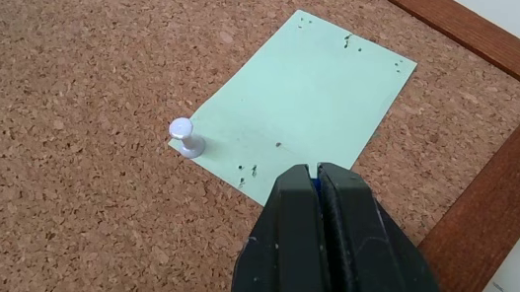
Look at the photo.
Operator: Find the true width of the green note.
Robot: Best guess: 0.049m.
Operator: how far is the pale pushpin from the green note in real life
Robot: Straight line: 0.040m.
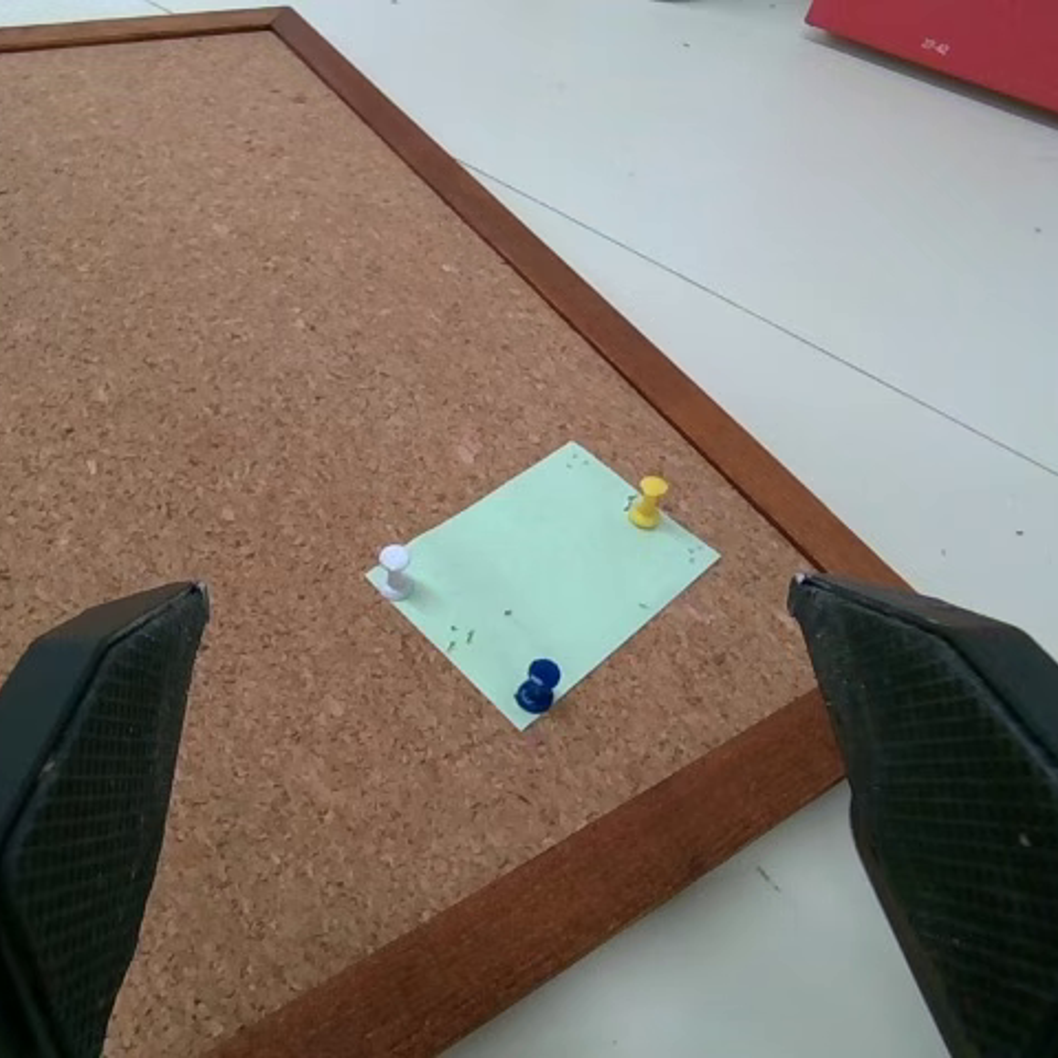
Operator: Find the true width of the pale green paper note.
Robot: Best guess: 0.050m.
